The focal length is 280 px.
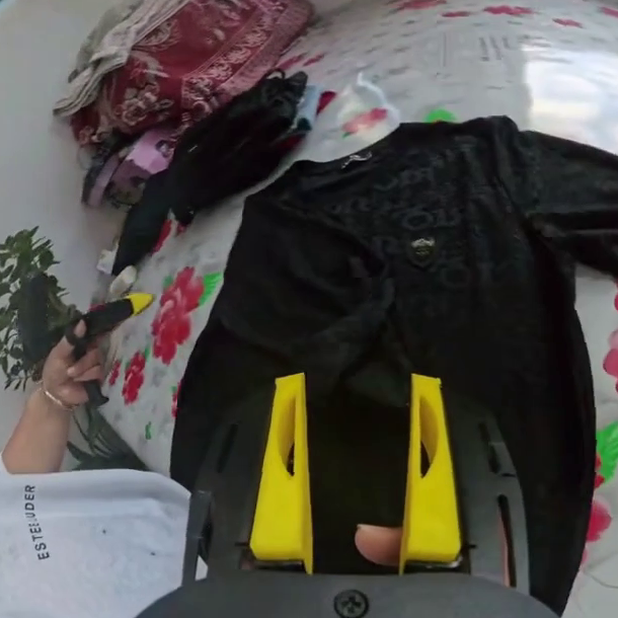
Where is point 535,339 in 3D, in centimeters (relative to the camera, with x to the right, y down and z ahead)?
(24.3, 1.9, 24.6)

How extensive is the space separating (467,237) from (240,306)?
1.261 ft

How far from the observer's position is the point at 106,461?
3.930ft

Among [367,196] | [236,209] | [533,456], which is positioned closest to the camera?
[533,456]

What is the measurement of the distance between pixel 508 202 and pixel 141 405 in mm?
927

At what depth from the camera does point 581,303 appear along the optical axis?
9.05 inches

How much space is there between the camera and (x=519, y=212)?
0.306m

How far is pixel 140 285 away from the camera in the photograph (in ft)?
3.300

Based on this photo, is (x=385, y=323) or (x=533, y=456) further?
(x=385, y=323)

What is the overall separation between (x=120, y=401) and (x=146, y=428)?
26.9cm

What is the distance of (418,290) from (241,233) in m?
0.428

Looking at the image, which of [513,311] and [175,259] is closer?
[513,311]

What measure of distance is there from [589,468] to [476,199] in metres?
0.362

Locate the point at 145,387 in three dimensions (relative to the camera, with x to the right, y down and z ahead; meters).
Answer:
(-0.471, 0.195, 0.720)

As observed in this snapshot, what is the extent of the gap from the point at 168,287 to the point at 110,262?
682 millimetres

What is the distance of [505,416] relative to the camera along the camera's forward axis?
0.236 metres

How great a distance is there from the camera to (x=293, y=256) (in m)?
0.501

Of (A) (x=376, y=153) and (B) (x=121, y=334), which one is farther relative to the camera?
(B) (x=121, y=334)

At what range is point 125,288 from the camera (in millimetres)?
1071

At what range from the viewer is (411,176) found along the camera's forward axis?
43.8cm

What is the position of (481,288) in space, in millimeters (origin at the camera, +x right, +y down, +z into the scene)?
(204, -34, 305)

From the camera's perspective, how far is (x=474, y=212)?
0.346m

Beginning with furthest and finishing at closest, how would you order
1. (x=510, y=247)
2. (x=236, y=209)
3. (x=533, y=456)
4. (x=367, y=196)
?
(x=236, y=209) > (x=367, y=196) > (x=510, y=247) > (x=533, y=456)
